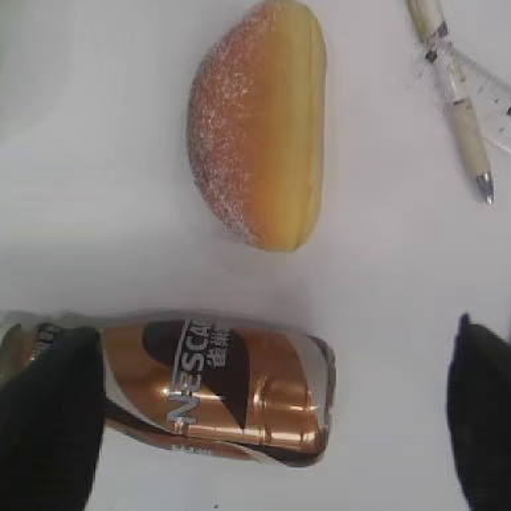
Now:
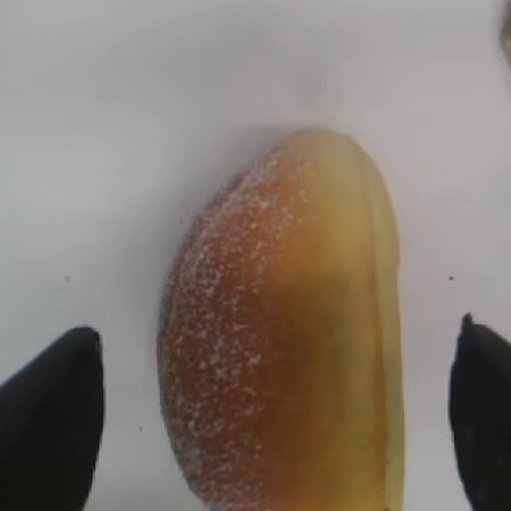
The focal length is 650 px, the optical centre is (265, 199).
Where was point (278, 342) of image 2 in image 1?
[258, 84]
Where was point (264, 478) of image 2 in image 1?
[246, 155]
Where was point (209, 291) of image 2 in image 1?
[223, 61]
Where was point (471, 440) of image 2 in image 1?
on the gripper
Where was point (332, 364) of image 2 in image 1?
[285, 98]
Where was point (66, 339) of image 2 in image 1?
on the gripper
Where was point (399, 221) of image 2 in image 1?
[331, 71]
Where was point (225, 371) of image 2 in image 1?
[230, 97]
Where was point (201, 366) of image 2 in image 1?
[218, 95]
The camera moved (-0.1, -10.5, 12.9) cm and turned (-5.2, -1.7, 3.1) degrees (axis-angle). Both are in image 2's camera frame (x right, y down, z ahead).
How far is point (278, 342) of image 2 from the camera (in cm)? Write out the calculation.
In image 1: (258, 84)
Lens distortion: small
With the camera's turn undone = (258, 84) rotated by (5.2, 1.7, -3.1) degrees = (269, 22)
Disparity in y = 22 - 342 = -320 px
Pixels from centre = 22 - 199 = -177 px
Depth = (focal length · move down - pixels from centre · move ahead) / disparity = (650 · (-10.5) - (-177) · 12.9) / (-320) = (-6825 - (-2283.3)) / (-320) = -4541.7 / (-320) = 14.2 cm
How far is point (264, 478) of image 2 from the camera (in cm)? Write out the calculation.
In image 1: (246, 155)
Lens distortion: small
With the camera's turn undone = (246, 155) rotated by (5.2, 1.7, -3.1) degrees = (261, 96)
Disparity in y = 96 - 478 = -382 px
Pixels from centre = 96 - 199 = -103 px
Depth = (focal length · move down - pixels from centre · move ahead) / disparity = (650 · (-10.5) - (-103) · 12.9) / (-382) = (-6825 - (-1328.7)) / (-382) = -5496.3 / (-382) = 14.4 cm
